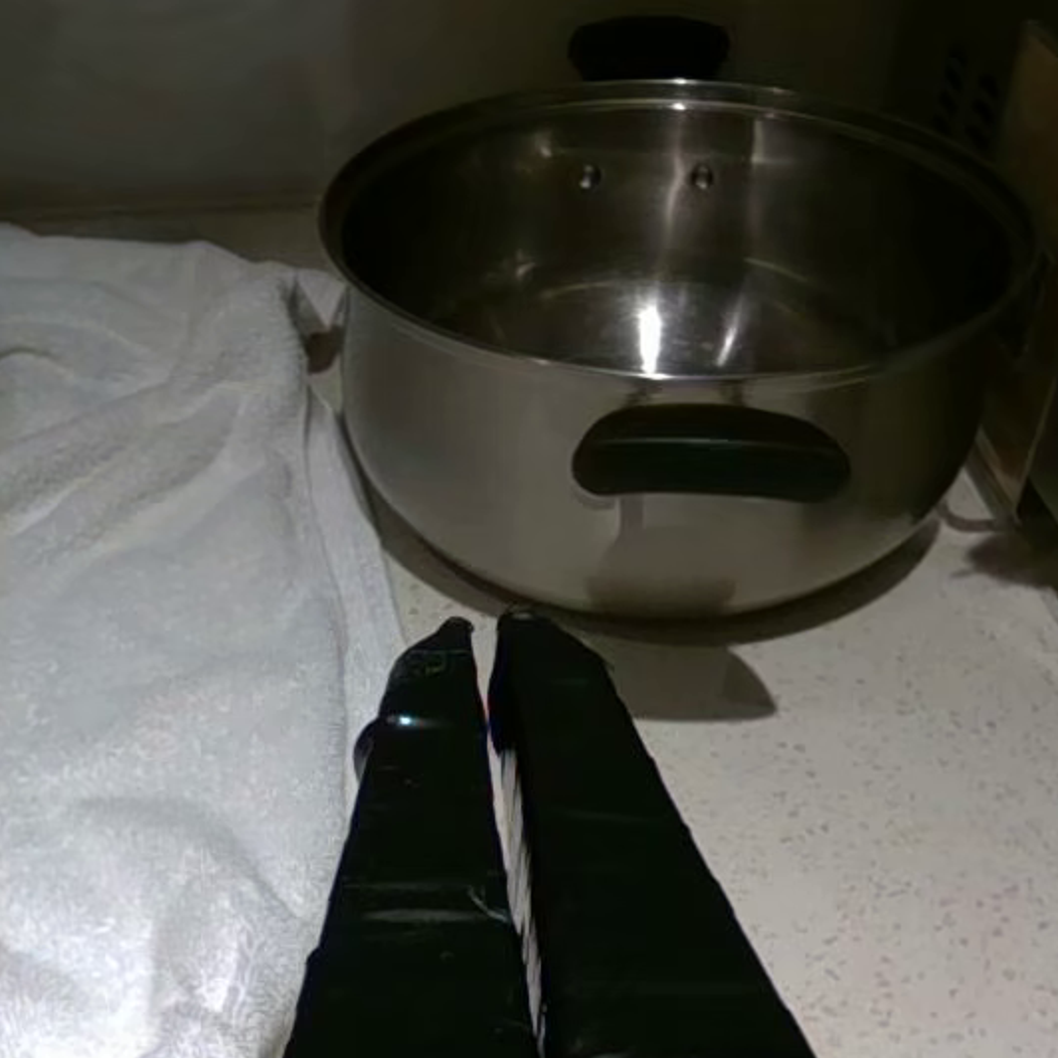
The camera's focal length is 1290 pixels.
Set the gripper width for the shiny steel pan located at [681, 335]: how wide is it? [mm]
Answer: Maybe 213mm.
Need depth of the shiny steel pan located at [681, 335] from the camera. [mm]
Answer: Somewhere near 556mm.
